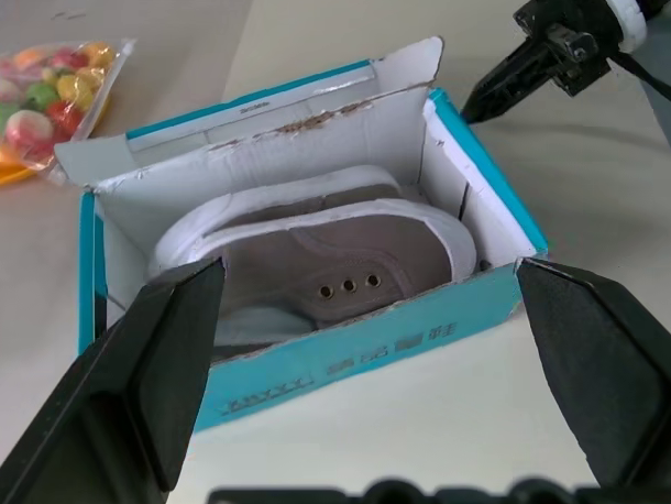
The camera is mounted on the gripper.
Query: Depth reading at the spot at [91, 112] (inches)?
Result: 15.1 inches
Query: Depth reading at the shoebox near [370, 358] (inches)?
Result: 8.6 inches
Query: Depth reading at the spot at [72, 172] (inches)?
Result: 9.3 inches
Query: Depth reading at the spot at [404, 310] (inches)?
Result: 7.4 inches
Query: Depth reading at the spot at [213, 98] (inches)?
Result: 15.7 inches
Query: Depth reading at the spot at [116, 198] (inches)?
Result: 9.6 inches
